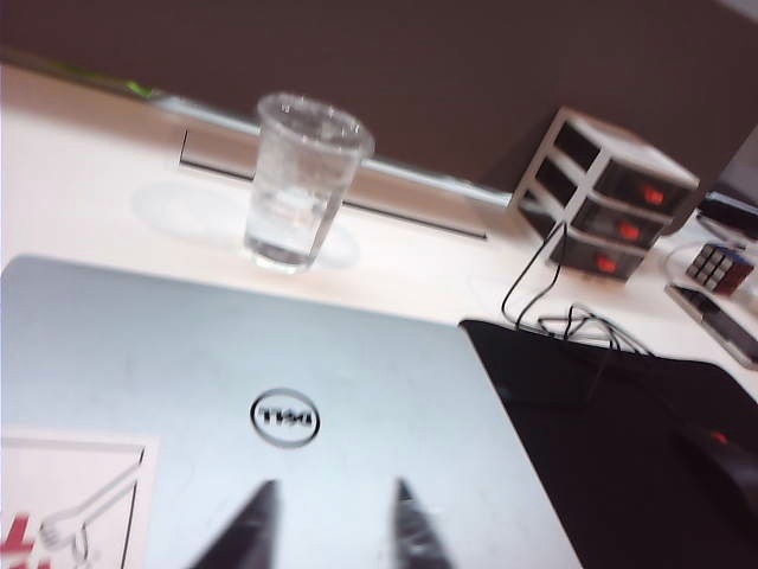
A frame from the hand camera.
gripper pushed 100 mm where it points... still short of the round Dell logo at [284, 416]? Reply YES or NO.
YES

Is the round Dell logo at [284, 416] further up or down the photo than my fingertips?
up

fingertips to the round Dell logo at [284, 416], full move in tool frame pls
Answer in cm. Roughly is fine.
5 left, 13 down, 17 forward

